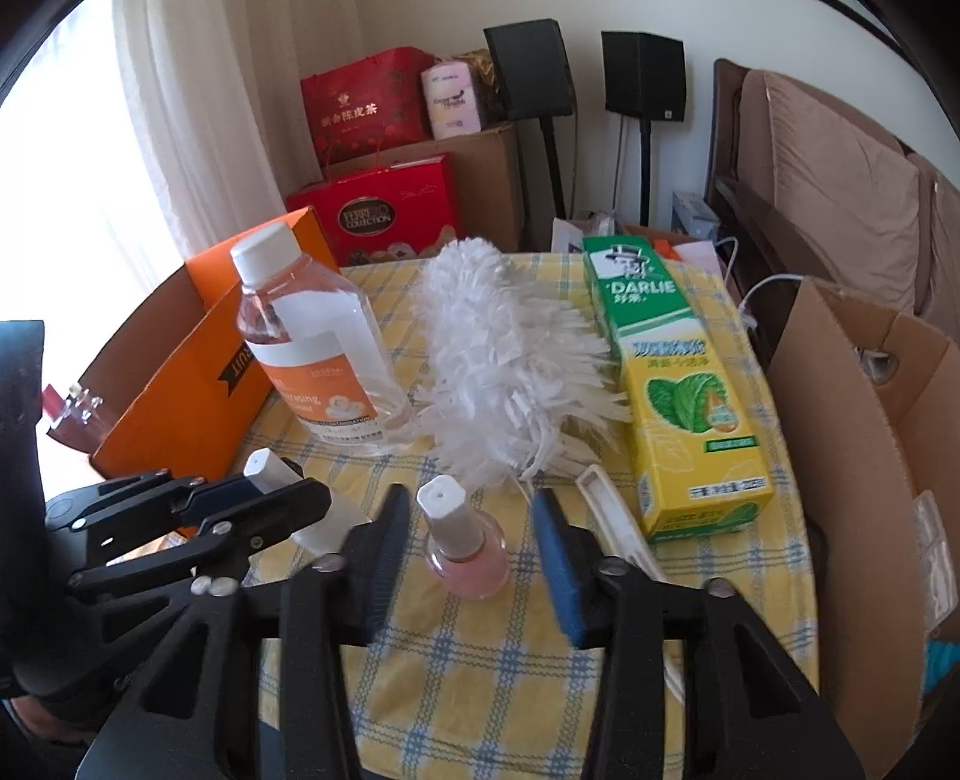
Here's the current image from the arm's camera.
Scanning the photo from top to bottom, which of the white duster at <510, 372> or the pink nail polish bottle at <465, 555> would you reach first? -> the white duster
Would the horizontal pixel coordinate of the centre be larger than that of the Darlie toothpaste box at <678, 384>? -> no
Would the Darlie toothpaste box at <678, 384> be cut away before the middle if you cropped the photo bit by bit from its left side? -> no
